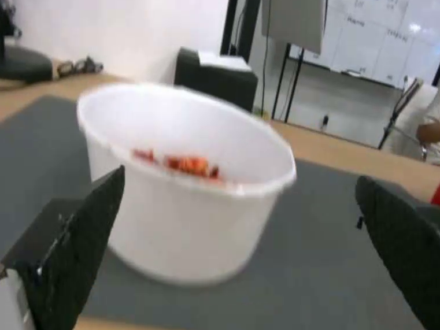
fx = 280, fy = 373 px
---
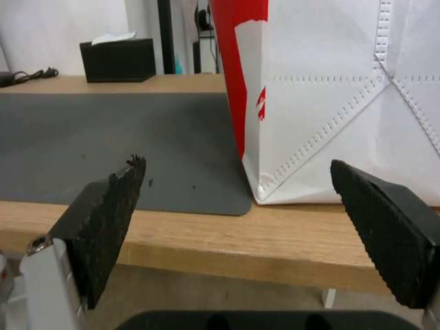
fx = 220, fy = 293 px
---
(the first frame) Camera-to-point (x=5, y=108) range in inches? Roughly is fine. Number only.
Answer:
18
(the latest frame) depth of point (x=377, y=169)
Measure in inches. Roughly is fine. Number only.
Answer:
9
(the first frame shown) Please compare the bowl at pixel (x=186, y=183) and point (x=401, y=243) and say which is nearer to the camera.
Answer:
point (x=401, y=243)
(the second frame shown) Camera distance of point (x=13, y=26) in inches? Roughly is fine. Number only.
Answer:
33
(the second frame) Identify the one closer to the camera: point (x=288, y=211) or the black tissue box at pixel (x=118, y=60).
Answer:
point (x=288, y=211)
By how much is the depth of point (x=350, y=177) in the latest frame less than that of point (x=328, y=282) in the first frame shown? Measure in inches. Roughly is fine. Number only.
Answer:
8
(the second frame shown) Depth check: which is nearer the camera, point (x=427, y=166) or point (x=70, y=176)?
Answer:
point (x=427, y=166)
